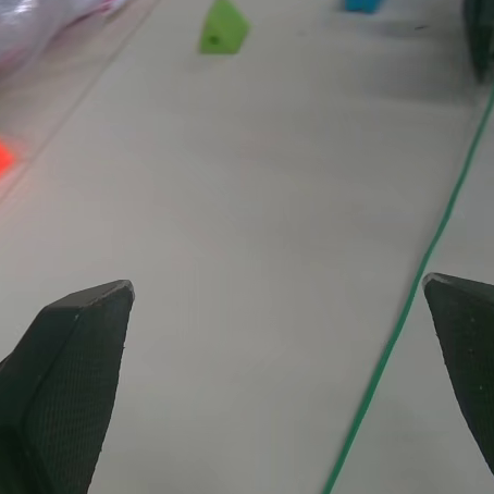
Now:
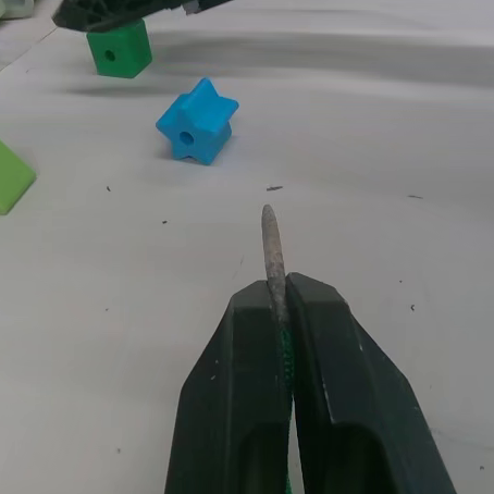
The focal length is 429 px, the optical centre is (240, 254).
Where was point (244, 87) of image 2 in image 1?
out of view
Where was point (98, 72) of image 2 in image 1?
out of view
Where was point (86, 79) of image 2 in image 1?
out of view
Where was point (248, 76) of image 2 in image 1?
out of view
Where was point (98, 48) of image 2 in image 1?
out of view
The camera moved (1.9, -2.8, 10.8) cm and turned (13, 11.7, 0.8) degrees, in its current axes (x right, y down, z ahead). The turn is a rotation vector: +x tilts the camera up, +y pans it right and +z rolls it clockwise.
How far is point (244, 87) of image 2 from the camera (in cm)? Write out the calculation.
In image 1: out of view, so can't triangulate
Depth ≈ 25.7 cm
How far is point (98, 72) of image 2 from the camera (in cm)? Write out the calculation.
In image 1: out of view, so can't triangulate
Depth ≈ 28.2 cm
